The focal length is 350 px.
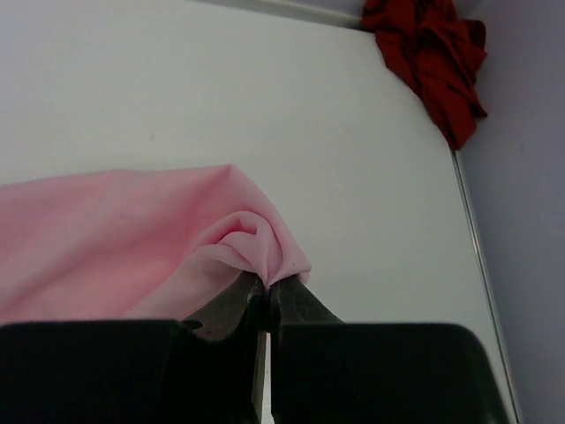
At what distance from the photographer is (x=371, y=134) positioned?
504 mm

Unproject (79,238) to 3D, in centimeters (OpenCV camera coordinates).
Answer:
(-17.5, 2.1, 29.7)

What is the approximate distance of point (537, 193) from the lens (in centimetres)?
49.4

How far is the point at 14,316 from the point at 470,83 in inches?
25.38

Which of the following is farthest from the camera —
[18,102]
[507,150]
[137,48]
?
[507,150]

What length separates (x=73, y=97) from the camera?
36.1 centimetres

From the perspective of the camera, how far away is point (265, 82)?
1.495 feet

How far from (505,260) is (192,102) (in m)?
0.511

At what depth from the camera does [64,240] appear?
0.294 metres

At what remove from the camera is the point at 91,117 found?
0.363 meters

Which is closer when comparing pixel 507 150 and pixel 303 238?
pixel 303 238

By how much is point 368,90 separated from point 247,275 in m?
0.478

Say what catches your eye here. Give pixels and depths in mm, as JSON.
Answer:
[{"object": "pink t-shirt", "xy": [132, 238], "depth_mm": 318}, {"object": "red t-shirt", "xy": [428, 57], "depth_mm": 528}]

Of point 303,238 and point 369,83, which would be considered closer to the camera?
point 303,238

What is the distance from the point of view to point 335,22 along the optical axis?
0.540m

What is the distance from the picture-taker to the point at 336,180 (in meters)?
0.463

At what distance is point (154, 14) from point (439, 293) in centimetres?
51.9

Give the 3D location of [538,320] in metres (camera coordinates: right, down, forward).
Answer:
(0.366, 0.152, 0.496)
